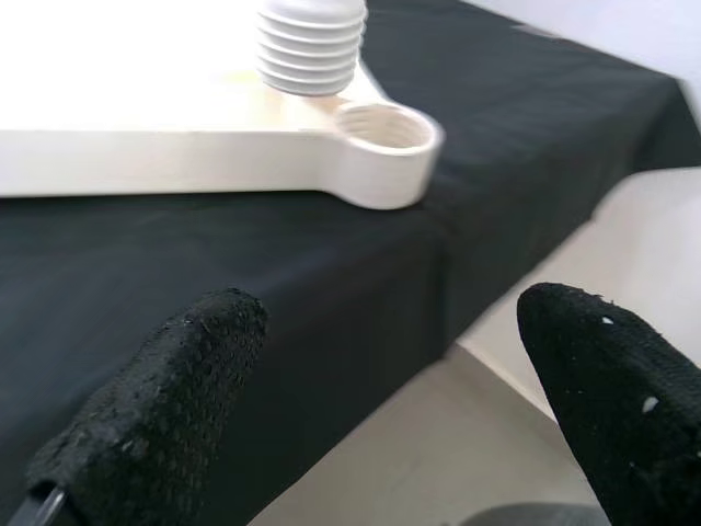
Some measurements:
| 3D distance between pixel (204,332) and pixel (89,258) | 169 millimeters |
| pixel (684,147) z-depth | 529 millimeters |
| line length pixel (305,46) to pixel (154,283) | 129 millimeters |
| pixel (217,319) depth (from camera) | 82 millimeters |
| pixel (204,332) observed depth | 76 millimeters |
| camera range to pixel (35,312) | 187 millimeters |
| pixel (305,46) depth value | 202 millimeters |
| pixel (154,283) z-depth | 202 millimeters |
